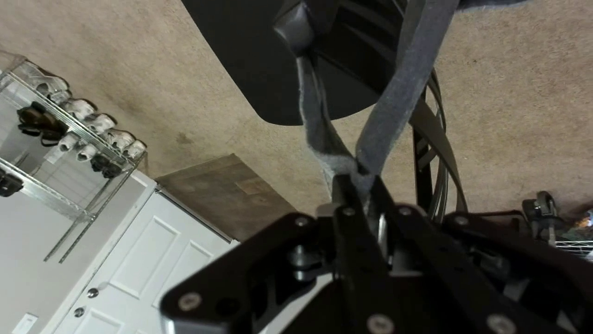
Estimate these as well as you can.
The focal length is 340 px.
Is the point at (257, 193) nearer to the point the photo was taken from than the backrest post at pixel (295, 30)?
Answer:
No.
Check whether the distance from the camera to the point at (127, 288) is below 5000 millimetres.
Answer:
Yes.
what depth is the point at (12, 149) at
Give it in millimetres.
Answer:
Its depth is about 2217 millimetres.
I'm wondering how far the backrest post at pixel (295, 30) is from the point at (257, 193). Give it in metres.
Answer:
Straight line: 2.278 metres.
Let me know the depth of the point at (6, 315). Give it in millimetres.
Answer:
It's about 2071 millimetres away.
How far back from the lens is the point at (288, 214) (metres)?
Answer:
Depth: 0.122 metres.
